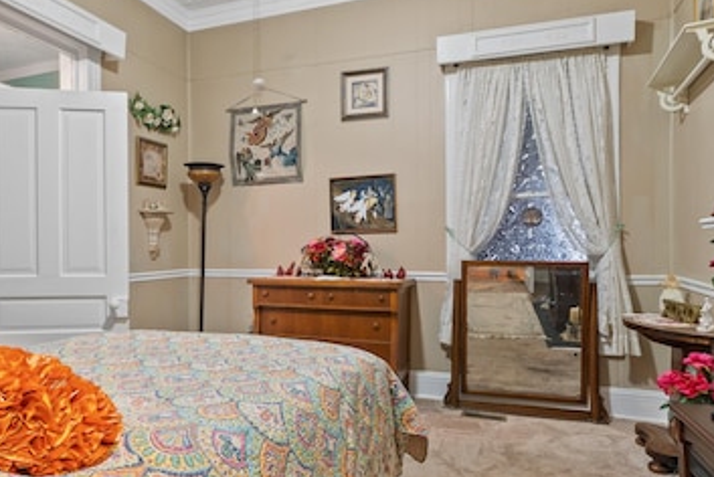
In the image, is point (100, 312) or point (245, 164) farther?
point (245, 164)

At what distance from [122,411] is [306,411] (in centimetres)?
46

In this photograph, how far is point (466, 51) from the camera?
3.52m

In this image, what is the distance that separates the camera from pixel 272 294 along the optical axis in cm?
362

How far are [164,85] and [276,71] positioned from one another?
93 cm

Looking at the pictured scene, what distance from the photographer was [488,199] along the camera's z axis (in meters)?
3.54

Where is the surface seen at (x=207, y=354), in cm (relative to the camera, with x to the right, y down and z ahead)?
(-54, 41, 172)

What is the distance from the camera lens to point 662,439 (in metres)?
2.47

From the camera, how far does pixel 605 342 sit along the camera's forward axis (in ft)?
10.9

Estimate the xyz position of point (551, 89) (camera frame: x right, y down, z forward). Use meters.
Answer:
(1.31, -1.02, 3.43)

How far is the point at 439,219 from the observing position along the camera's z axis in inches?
145

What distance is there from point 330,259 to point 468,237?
101 centimetres

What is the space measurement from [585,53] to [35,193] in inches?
144

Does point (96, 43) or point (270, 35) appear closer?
point (96, 43)

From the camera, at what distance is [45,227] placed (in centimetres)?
290

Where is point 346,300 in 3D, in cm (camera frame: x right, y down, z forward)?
(-9, 43, 346)

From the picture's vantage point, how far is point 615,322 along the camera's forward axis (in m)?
3.25

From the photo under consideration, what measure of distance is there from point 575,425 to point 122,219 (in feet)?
10.4

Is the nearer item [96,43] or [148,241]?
[96,43]

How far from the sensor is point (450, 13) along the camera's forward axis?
3.64m

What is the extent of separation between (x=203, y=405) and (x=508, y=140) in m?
2.95
